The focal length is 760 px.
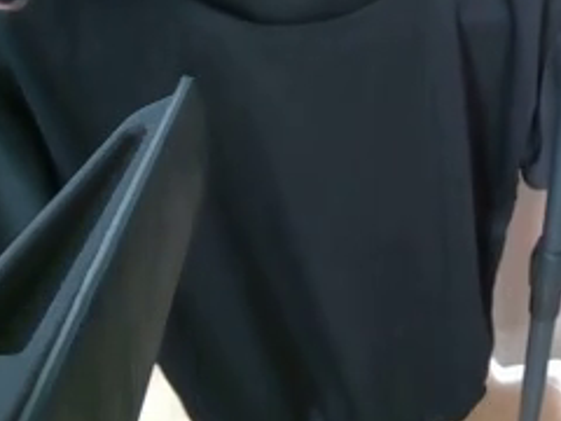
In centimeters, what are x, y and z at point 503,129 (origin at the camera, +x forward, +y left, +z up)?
(56.9, -17.5, 6.3)

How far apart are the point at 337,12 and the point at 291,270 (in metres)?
0.231

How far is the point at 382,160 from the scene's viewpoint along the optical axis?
1.838ft

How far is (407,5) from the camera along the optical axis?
1.556ft

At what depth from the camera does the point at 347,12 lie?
1.567 feet

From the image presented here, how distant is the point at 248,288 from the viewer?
0.628m

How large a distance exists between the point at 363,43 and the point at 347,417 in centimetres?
42.1

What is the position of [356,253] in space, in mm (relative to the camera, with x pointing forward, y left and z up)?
(619, -64, -35)

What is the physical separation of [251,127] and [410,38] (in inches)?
4.89

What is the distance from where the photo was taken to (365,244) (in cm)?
61.4

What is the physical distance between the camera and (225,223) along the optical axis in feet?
1.913

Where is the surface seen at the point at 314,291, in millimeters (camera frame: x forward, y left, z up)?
(635, -31, -66)

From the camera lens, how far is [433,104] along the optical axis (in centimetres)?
53.1

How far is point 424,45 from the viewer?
1.628 feet

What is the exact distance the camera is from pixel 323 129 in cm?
53.2
